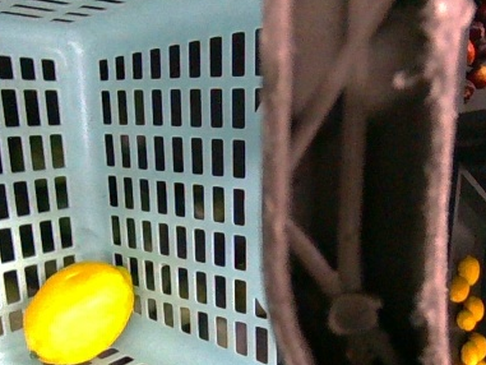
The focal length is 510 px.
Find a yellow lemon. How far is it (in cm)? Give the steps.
Location: (79, 312)
Endpoints: (40, 359), (116, 267)
Apparent span = sqrt((116 - 40)^2 + (359 - 267)^2) = 119 px
True span: about 7.2 cm
Depth = focal length * true span / apparent span = 510 * 7.2 / 119 = 30.9 cm
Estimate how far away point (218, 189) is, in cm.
28.2
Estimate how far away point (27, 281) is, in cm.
31.6
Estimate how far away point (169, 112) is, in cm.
28.1
